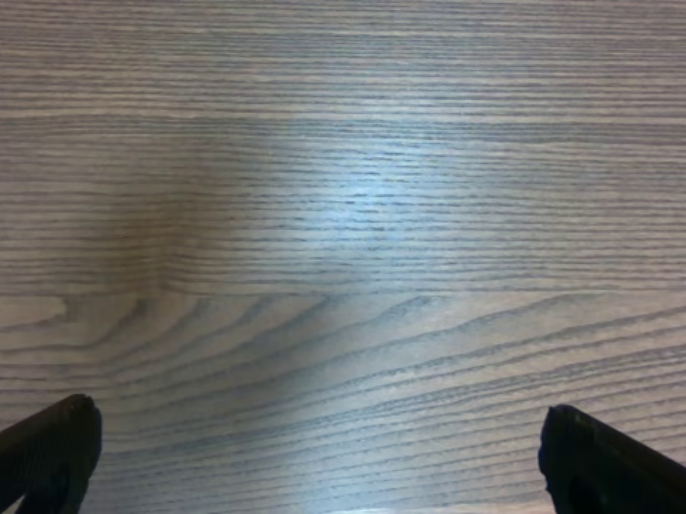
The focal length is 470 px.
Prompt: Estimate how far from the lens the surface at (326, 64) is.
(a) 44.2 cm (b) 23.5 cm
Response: b

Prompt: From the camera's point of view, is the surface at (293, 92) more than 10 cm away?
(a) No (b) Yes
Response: b

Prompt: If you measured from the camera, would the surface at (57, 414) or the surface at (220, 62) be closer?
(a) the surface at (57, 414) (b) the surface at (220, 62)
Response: a

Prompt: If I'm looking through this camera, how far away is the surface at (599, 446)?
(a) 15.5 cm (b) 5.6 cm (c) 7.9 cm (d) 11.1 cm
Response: c

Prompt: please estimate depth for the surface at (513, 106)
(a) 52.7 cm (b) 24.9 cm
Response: b

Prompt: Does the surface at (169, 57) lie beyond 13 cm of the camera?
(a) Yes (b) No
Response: a

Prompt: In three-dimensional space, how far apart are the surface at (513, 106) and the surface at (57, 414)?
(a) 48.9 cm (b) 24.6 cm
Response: b

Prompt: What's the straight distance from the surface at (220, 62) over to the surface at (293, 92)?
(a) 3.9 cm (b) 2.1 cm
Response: a

